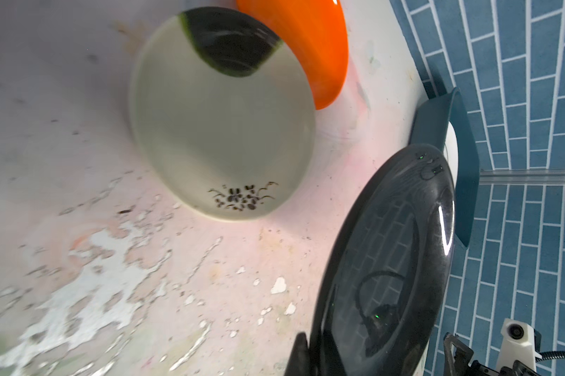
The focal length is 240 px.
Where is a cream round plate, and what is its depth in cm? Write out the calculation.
Location: (221, 102)
Opposite edges: (150, 163), (297, 61)
Span in the image = sqrt((297 - 150)^2 + (163 - 61)^2) = 179 px
True span: about 14.5 cm
Distance from the camera = focal length * true span / span in the image = 240 * 14.5 / 179 = 19.4 cm
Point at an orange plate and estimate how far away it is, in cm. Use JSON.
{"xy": [294, 2], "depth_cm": 24.9}
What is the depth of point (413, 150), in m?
0.12
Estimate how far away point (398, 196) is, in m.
0.12
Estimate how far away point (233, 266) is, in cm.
22.1
